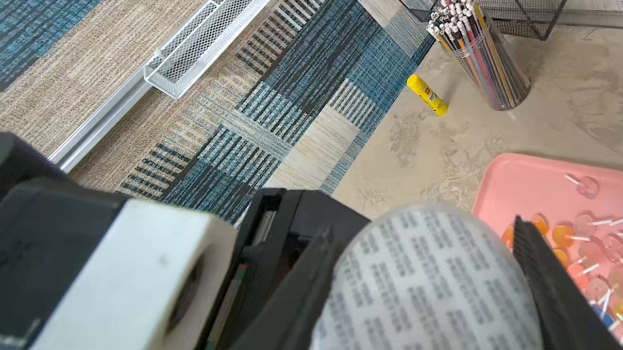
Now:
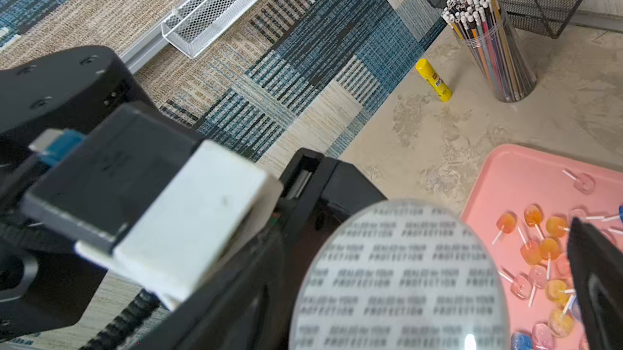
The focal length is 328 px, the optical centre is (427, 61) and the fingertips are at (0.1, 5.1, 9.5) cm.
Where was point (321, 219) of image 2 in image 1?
[294, 256]
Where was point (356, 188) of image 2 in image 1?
[328, 222]
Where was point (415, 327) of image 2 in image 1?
out of view
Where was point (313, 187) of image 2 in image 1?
[279, 226]
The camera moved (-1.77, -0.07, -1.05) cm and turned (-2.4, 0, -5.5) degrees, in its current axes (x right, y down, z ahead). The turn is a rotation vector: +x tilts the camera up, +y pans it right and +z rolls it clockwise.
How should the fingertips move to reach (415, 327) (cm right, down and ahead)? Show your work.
Same point in image 1: out of view, so can't triangulate
Estimated depth ≈ 7.5 cm
Right of the camera ≈ -0.3 cm
Down from the camera ≈ 5.7 cm
Offset = (right, down, depth) − fingertips = (-0.3, 5.7, 7.5) − (0.1, 5.1, 9.5) = (-0.4, 0.6, -2.0) cm
Between the fingers? yes
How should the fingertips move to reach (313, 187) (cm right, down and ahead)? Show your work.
Same point in image 1: (279, 226)
Lens distortion: small
Corrected for the turn = (279, 226) rotated by (2.4, 0, 5.5) degrees = (268, 195)
Disparity in x = 268 − 313 = -45 px
Pixels from centre = 268 − 427 = -159 px
Depth = (focal length × move right − pixels from centre × move ahead) ÷ disparity = (328 × (-1.77) − (-159) × (-1.05)) ÷ (-45) = (-580.56 − 166.95) ÷ (-45) = -747.51 ÷ (-45) = 16.6 cm
Right of the camera ≈ -5.7 cm
Down from the camera ≈ 6.0 cm
Offset = (right, down, depth) − fingertips = (-5.7, 6.0, 16.6) − (0.1, 5.1, 9.5) = (-5.8, 0.9, 7.1) cm
Between the fingers? no
